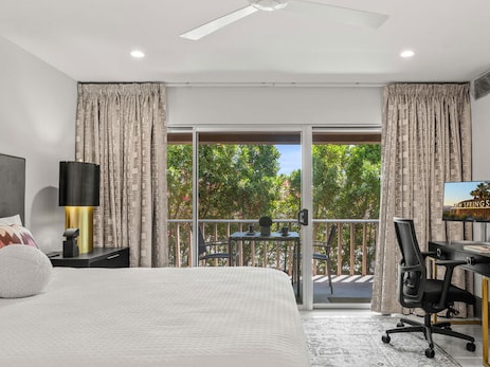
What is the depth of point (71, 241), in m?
3.584
